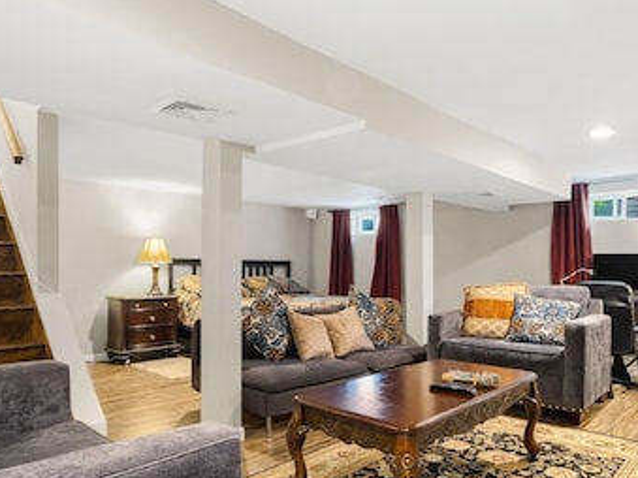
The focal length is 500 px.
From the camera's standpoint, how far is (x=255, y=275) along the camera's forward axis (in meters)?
7.69

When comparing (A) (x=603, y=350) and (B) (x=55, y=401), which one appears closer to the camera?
(B) (x=55, y=401)

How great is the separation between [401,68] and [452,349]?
2422 mm

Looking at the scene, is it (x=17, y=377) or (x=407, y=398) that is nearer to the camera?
(x=17, y=377)

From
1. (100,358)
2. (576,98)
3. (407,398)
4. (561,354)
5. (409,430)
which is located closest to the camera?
(409,430)

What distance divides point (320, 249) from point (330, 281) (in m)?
0.62

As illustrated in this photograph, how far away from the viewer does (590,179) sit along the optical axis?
538 cm

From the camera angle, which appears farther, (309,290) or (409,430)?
(309,290)

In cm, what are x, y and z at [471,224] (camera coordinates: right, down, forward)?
(210, -17, 667)

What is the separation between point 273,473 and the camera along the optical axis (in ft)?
8.70

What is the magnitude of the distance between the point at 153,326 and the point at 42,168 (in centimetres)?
277

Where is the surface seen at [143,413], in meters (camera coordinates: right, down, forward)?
(-1.31, 1.34, 3.84)

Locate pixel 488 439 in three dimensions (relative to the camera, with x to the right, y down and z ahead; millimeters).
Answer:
(1090, 1283, 3052)

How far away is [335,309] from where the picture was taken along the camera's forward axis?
174 inches

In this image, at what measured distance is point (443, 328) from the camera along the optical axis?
4.20 meters

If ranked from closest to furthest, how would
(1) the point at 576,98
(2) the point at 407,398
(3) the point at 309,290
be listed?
(2) the point at 407,398, (1) the point at 576,98, (3) the point at 309,290

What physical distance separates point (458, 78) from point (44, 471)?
100 inches

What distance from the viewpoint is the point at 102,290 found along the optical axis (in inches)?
242

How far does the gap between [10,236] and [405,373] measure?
9.64 ft

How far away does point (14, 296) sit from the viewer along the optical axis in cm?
344

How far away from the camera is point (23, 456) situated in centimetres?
169

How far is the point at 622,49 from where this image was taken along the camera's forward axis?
229 cm

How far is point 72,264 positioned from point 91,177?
1022 millimetres
